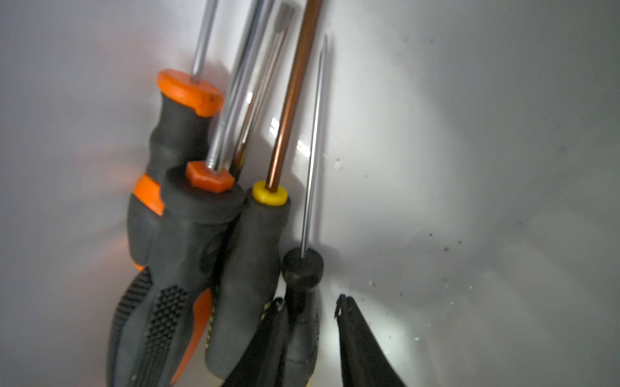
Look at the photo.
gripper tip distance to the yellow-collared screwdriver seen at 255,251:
3.8 cm
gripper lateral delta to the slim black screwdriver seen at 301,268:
left by 0.5 cm
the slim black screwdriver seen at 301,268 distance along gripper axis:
0.6 cm
